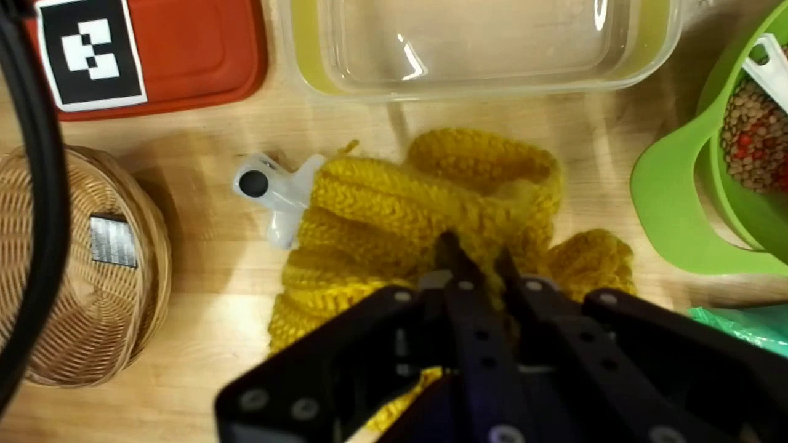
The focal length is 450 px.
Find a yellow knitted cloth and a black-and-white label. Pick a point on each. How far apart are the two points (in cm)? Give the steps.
Yellow knitted cloth: at (381, 212), depth ≈ 17.9 cm
Black-and-white label: at (112, 240), depth ≈ 38.9 cm
Offset across the image ≈ 23.8 cm
Depth offset = 38.9 - 17.9 = 21.0 cm
Distance = √(offset across the image² + depth offset²) = √(23.8² + 21.0²) = 31.7 cm
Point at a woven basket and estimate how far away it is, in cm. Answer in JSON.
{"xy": [148, 264], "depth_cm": 35.9}
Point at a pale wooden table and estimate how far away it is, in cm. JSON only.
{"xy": [207, 335], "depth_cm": 45.1}
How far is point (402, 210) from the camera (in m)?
0.175
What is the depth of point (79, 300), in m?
0.437
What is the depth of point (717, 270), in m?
0.258
